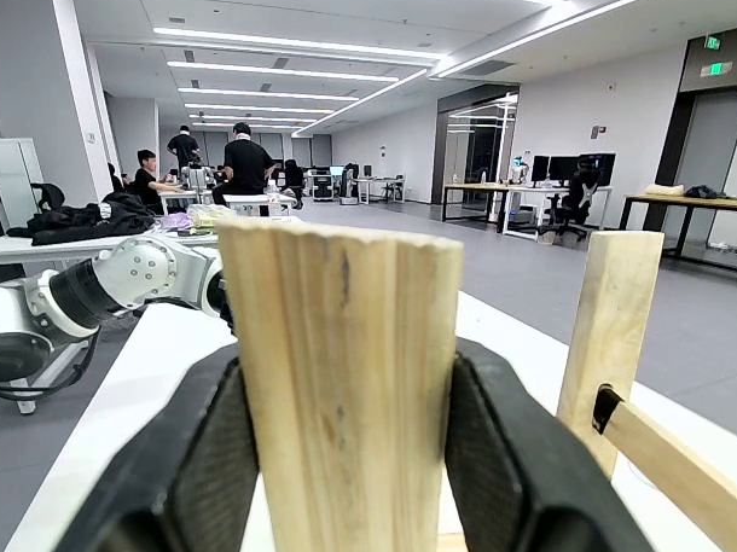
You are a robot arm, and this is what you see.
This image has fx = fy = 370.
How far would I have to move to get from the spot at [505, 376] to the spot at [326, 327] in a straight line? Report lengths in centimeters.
about 3.6cm
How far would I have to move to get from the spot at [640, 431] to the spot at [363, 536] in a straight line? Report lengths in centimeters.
about 19.4cm
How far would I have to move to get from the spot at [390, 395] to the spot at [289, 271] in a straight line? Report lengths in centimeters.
about 3.1cm
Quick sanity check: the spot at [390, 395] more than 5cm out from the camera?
yep
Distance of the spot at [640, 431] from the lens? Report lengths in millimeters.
about 198mm
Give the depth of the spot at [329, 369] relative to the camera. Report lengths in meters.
about 0.069m
